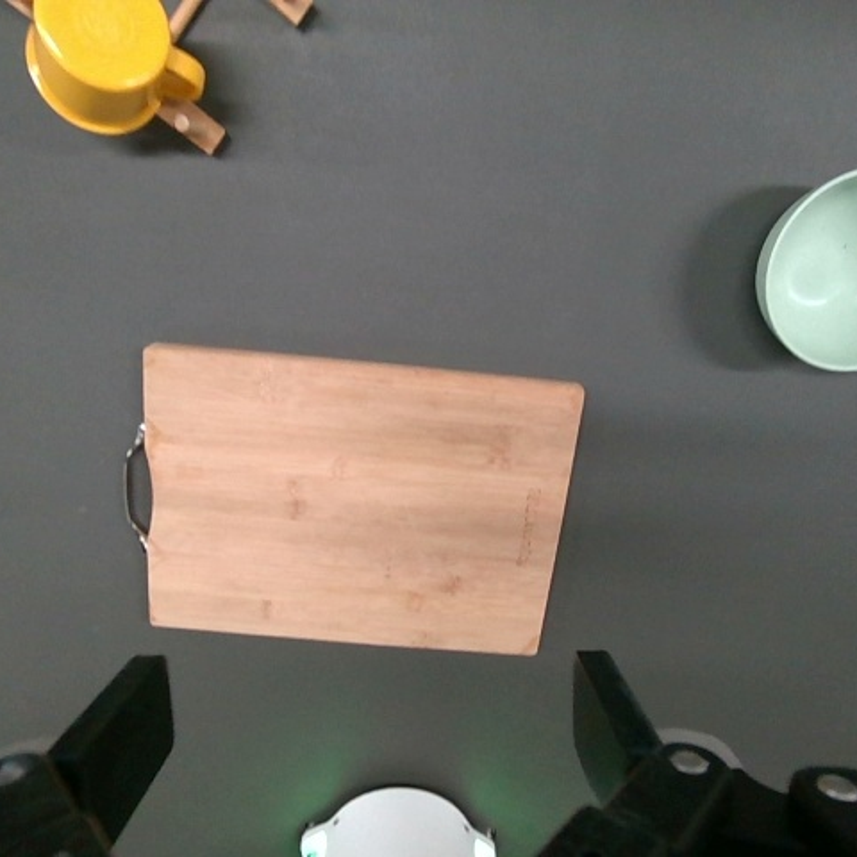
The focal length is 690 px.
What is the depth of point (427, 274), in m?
0.508
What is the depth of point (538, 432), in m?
0.536
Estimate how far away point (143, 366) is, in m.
0.518
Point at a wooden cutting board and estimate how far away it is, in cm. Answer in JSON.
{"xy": [347, 500], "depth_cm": 55.1}
